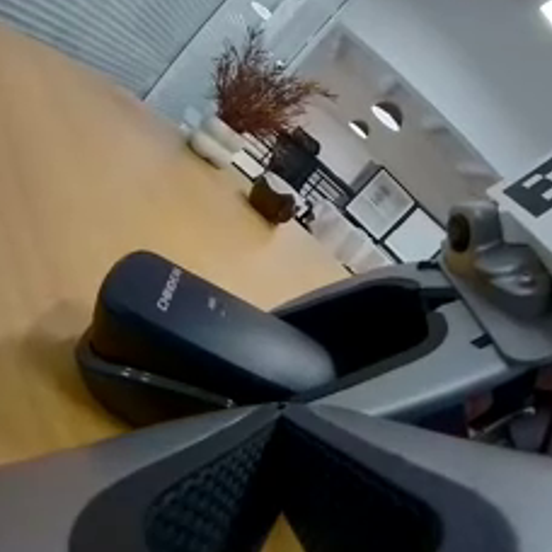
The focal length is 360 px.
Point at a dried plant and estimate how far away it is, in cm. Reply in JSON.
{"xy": [260, 100], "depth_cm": 66.1}
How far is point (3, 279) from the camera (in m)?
0.134
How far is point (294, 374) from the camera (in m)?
0.123
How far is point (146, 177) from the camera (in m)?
0.376
